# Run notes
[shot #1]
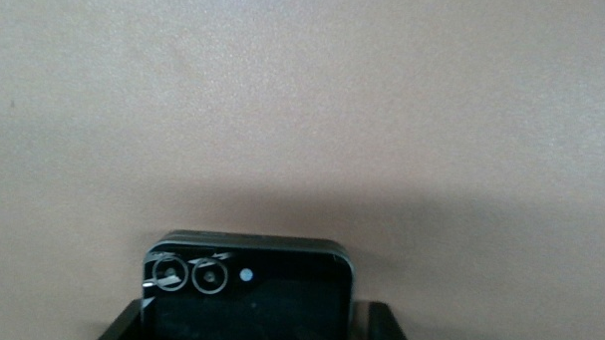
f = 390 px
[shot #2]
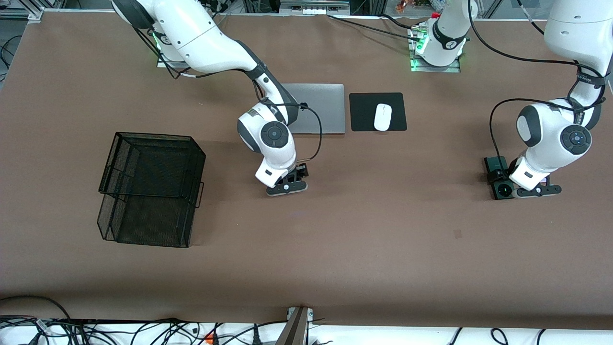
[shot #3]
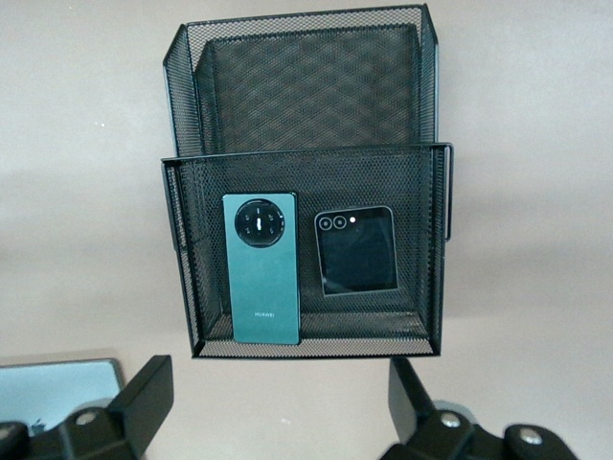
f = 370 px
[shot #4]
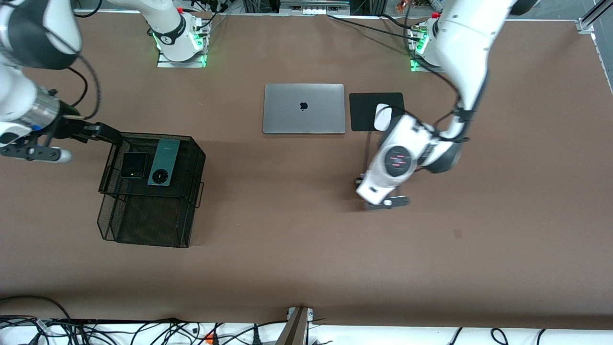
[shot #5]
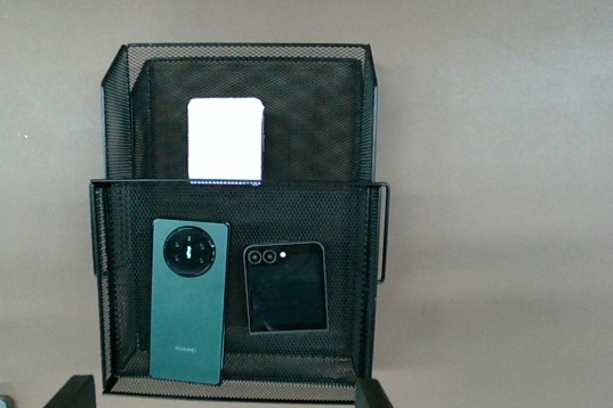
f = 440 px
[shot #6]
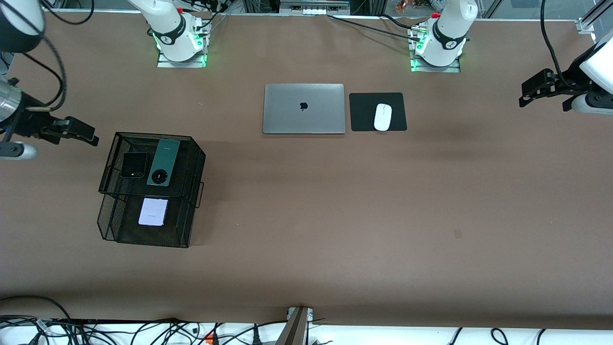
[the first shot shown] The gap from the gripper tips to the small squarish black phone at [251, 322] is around 3.9 cm.
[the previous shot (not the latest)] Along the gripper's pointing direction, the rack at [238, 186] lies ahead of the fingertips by 24.7 cm.
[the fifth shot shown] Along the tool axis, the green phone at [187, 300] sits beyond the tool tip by 23.9 cm.
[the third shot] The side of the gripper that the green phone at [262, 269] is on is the left.
